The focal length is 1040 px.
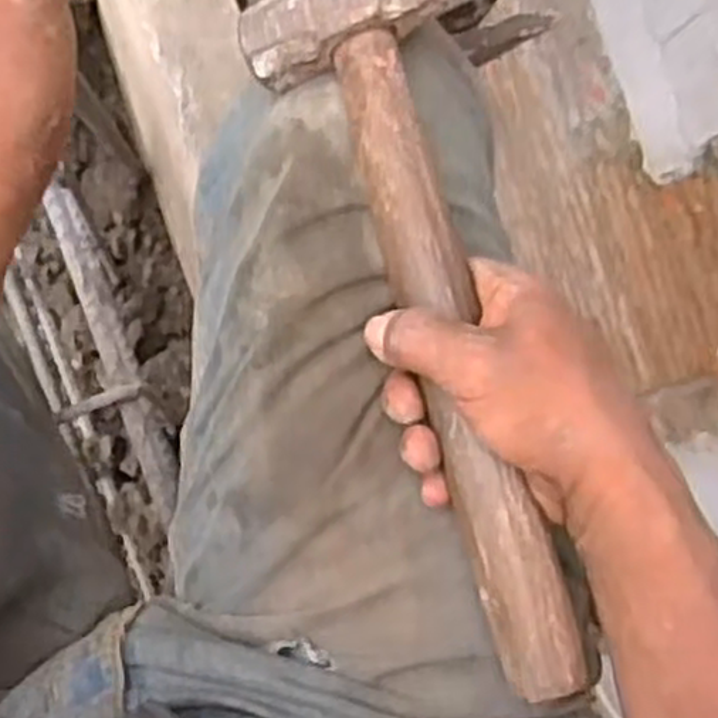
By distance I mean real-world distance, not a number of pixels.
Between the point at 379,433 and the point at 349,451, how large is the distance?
0.015 m

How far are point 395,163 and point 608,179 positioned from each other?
200.4 centimetres

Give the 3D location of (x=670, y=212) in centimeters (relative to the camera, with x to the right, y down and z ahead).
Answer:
(62.2, -29.3, 215.0)

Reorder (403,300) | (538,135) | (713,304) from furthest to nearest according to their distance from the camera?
1. (538,135)
2. (713,304)
3. (403,300)

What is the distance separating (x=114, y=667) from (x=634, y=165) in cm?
198.1

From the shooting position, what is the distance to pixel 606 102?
2224 millimetres

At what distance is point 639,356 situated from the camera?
8.160 feet

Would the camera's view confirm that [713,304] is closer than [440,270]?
No

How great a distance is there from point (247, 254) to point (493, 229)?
0.368 ft

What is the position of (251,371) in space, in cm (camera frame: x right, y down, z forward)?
(-4.7, 0.5, 45.2)

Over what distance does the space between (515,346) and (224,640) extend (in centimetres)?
17.1

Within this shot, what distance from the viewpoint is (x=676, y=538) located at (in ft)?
1.225

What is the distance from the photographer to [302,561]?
0.436 m

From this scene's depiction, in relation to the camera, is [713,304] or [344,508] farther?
[713,304]

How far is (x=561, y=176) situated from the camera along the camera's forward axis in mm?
2535

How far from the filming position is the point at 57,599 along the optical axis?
0.461 m

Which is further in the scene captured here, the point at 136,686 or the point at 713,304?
the point at 713,304

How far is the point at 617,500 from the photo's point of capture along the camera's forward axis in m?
0.377

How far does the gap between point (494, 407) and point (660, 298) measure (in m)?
2.018

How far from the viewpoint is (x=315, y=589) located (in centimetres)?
43.1

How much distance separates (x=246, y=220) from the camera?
46.8 cm

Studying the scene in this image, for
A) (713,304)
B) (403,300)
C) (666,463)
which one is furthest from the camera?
(713,304)

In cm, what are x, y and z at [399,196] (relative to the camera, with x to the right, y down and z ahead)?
(1.6, -6.6, 43.1)
